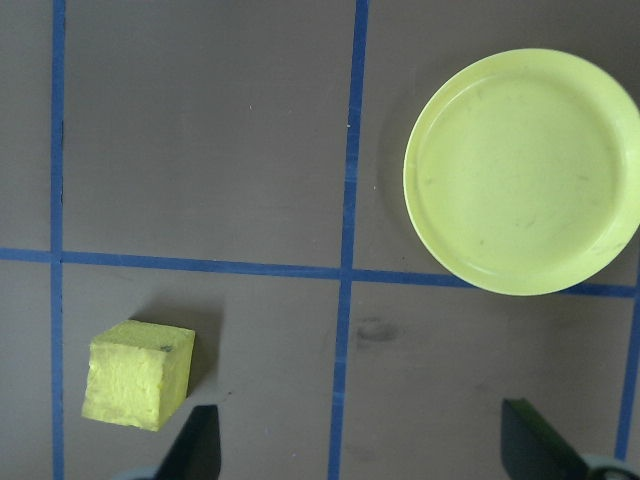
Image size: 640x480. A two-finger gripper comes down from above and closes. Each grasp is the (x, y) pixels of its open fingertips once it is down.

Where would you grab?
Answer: [[86, 367], [198, 384]]

